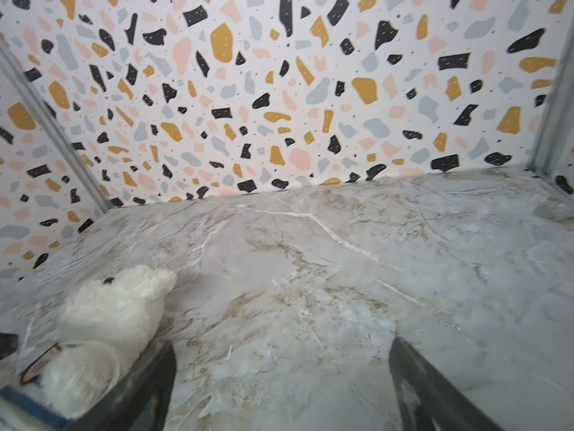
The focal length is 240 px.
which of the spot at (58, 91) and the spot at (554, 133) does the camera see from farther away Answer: the spot at (58, 91)
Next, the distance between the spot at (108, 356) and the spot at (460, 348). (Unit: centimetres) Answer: 38.0 centimetres
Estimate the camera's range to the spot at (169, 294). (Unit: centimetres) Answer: 42.3 centimetres
